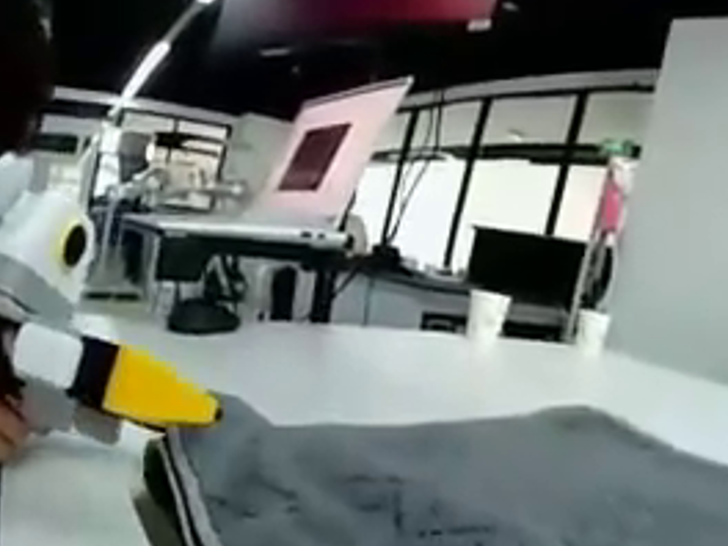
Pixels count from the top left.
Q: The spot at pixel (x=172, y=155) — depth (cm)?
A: 603cm.
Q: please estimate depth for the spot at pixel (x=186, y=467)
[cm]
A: 22cm.
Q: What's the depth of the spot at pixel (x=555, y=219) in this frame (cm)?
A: 399cm.
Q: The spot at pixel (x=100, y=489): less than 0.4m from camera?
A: Yes.
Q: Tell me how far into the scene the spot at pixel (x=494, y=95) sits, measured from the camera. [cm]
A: 476cm.
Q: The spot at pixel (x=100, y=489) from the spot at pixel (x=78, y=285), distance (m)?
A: 0.11m.
